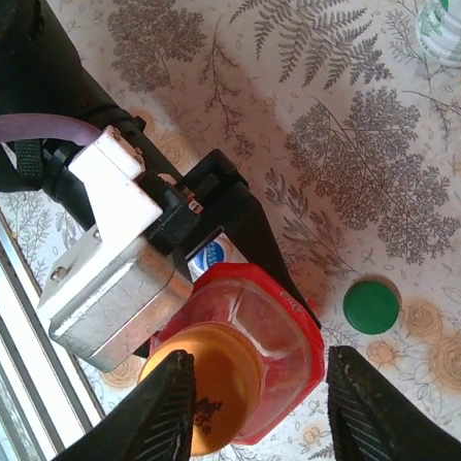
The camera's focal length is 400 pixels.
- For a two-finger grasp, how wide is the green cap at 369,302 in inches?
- 1.6 inches
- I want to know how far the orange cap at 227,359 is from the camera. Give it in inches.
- 4.0 inches
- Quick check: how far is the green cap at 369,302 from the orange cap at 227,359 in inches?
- 8.6 inches
